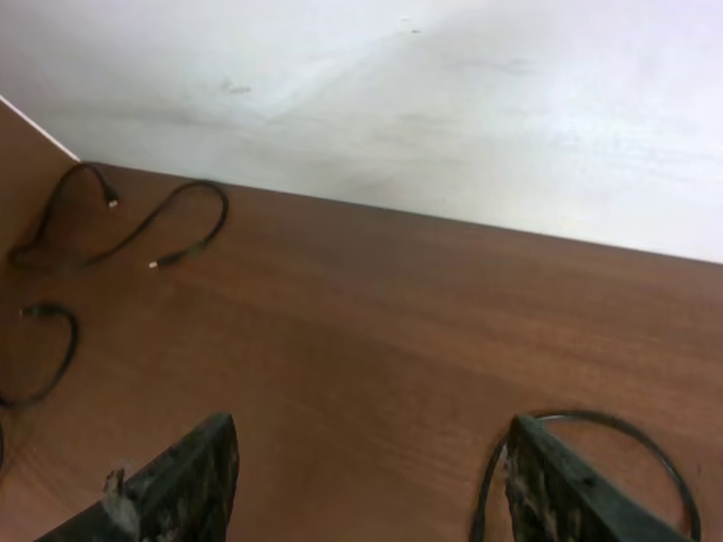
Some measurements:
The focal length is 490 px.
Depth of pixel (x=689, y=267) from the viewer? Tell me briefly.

It's about 40.8 cm away.

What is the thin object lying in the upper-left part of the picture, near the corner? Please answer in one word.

Cable

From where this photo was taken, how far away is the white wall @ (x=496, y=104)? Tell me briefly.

It's 35.7 cm away.

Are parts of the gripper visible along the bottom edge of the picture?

Yes, two gripper fingers are visible along the bottom edge.

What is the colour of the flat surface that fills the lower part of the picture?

Dark reddish brown

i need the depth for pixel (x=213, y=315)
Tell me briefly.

It's 57.3 cm away.

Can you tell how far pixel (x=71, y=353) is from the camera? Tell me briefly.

Estimated at 62.7 cm.

